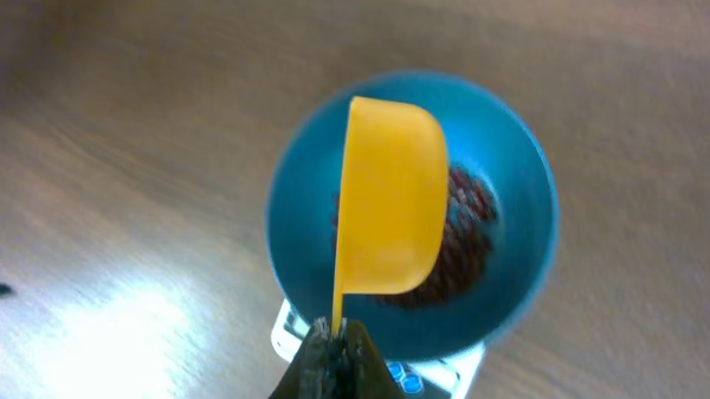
the surface at x=587, y=27 distance to camera: 12 inches
distance camera to the surface at x=557, y=4: 12 inches
estimated depth of the surface at x=361, y=160: 4 inches
estimated 3D distance, the surface at x=557, y=4 to the surface at x=126, y=96: 19 inches
nearer item, the surface at x=126, y=96 vs the surface at x=251, y=120: The surface at x=251, y=120
the surface at x=5, y=285 distance from viewpoint: 18 inches
line length the surface at x=361, y=160 to the surface at x=5, y=285: 23 inches
